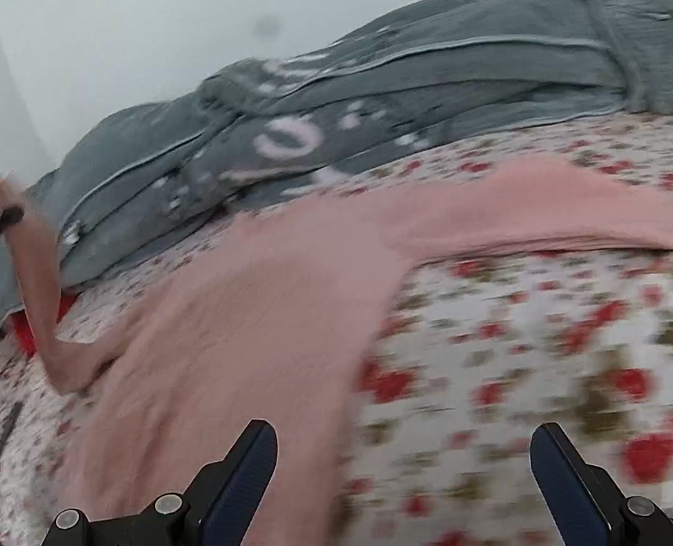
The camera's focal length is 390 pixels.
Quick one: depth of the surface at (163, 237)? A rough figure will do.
694 mm

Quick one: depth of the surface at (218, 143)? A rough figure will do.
565 mm

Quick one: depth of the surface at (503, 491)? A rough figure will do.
115 mm

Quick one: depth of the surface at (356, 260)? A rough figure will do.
311 mm

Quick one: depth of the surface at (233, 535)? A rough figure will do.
70 mm

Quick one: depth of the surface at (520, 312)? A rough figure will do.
183 mm

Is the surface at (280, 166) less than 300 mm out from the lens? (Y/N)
N

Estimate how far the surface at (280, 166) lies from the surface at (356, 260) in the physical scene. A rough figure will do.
292 mm

